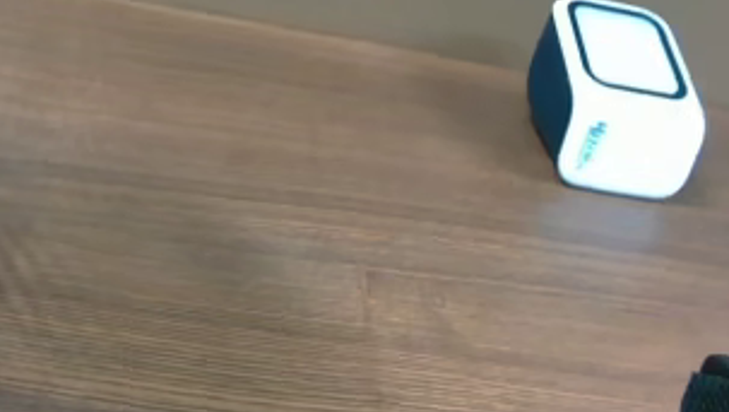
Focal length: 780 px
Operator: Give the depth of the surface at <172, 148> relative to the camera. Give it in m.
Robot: 0.438 m
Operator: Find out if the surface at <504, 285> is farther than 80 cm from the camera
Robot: no
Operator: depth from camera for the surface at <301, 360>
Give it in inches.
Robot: 13.3 in
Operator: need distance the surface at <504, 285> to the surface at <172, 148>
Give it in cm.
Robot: 19.6 cm
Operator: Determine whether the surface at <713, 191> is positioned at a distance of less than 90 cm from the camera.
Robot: yes
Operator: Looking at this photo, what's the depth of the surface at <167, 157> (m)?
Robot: 0.431 m
